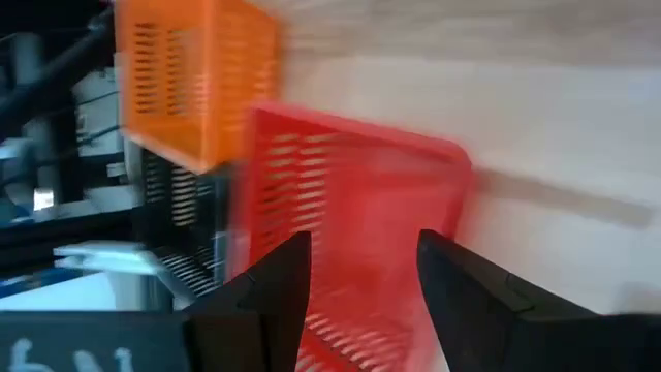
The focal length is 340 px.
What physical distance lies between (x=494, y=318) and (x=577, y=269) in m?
0.100

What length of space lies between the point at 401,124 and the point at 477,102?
0.040 meters

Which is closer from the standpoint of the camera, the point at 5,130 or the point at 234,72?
the point at 234,72

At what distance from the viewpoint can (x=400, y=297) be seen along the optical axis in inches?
7.36

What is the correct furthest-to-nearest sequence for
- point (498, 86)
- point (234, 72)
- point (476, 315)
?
point (234, 72) → point (498, 86) → point (476, 315)

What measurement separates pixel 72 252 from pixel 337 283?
288mm

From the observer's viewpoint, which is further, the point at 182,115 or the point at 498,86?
the point at 182,115

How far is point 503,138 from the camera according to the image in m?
0.147

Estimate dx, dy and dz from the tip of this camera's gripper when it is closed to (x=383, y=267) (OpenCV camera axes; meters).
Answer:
(0.020, 0.027, 0.082)

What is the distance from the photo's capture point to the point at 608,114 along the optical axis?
12.2 cm

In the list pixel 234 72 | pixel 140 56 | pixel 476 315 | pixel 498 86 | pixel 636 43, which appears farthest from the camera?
pixel 140 56

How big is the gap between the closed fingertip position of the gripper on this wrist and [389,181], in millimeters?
79

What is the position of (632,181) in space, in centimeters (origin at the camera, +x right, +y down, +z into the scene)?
(11.0, -0.2, 12.0)

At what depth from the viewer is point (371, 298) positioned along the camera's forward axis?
197 mm

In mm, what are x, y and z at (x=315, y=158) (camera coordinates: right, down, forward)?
(-9, -17, 200)

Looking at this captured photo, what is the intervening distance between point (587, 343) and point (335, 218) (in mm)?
166

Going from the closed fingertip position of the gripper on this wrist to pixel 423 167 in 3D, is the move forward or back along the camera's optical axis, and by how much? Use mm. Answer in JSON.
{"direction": "forward", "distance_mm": 59}

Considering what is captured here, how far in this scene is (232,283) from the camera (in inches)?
2.75

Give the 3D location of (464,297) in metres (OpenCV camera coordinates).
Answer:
(0.030, 0.025, 0.075)

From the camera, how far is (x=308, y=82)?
21.8 cm

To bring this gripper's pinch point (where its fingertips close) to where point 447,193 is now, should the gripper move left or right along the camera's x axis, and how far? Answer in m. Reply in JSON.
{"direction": "right", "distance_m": 0.046}

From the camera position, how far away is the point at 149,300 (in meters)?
0.423

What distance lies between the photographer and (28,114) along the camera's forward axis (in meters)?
0.295

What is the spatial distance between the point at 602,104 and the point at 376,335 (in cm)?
15.8

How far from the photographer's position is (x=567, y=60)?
127 millimetres

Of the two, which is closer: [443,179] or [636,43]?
[636,43]

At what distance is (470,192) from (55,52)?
2.447 feet
